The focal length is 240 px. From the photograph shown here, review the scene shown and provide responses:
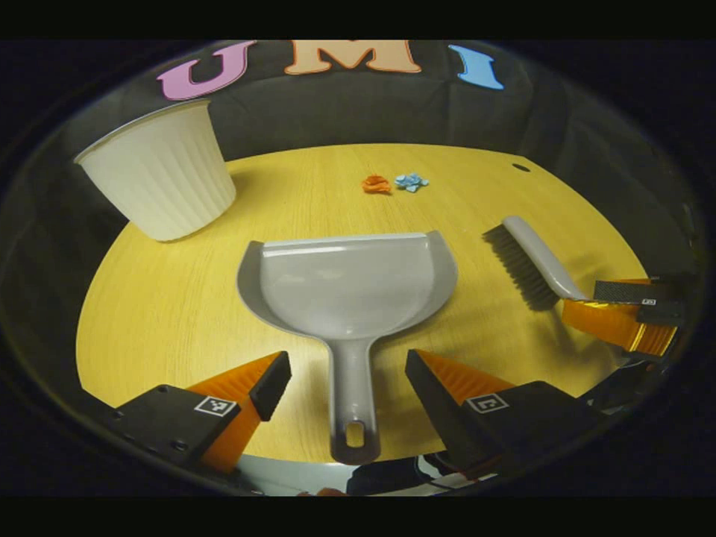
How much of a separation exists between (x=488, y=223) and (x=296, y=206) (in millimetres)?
283

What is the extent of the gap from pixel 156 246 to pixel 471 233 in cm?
47.5

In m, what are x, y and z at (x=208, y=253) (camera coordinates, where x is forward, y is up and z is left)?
(0.265, 0.024, 0.193)

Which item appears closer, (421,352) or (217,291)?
(421,352)

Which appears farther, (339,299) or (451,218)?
(451,218)

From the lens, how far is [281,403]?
0.506ft

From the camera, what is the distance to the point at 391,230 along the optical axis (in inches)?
11.42

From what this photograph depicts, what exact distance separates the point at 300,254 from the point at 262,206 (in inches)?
5.71

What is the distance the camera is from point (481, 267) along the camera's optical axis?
0.250m

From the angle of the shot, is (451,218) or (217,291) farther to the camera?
(451,218)

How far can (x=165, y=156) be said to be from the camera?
0.571 ft

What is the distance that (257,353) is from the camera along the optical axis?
18.3cm

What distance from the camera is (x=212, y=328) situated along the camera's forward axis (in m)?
0.196

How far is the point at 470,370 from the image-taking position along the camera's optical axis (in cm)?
10.8

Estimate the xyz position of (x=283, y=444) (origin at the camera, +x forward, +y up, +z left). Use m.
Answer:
(0.129, -0.154, 0.055)

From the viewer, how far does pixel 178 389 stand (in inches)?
2.72

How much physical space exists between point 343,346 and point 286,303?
7.9 cm

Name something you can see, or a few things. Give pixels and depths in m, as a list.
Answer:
- ribbed white plastic bin [160, 180]: 0.190 m
- flat grey plastic dustpan [350, 287]: 0.228 m
